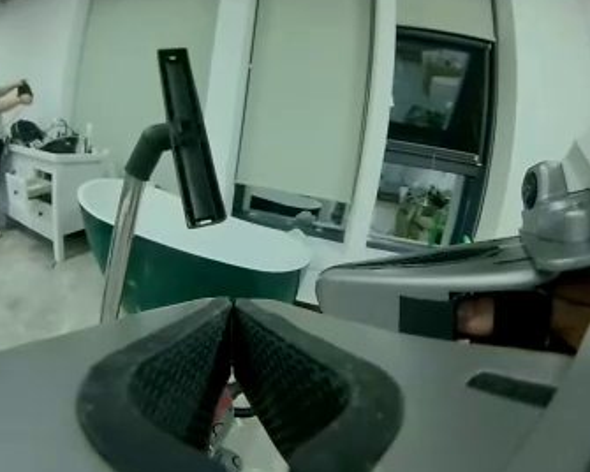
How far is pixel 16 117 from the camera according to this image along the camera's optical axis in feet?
5.274

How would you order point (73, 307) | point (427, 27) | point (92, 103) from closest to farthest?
point (73, 307) → point (427, 27) → point (92, 103)

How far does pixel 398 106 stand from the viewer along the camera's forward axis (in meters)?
1.539

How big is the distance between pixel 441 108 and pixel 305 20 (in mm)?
1038

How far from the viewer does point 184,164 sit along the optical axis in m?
0.278

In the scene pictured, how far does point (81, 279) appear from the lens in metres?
1.392

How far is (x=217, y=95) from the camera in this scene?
1439 mm

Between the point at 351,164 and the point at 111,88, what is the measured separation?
78.38 inches

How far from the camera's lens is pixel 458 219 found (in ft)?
5.690

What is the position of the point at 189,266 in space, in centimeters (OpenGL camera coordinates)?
(-42.9, -14.2, -106.4)

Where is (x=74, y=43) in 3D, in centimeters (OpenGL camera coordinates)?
(-192.5, 166.0, -141.7)

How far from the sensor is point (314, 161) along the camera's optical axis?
1.651 m

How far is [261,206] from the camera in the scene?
2.236m

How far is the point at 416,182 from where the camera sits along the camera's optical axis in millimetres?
1688

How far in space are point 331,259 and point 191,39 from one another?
5.882ft

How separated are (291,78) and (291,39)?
26.7 centimetres

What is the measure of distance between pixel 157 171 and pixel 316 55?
1.411 meters

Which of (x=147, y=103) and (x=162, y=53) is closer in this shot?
(x=162, y=53)

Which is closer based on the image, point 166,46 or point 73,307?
point 73,307

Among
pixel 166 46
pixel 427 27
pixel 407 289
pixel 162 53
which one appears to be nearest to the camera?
pixel 407 289

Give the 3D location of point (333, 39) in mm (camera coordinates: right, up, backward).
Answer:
(302, 1189, -1390)

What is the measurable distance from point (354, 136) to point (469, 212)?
36.00 inches

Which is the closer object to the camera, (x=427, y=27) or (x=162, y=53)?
(x=162, y=53)
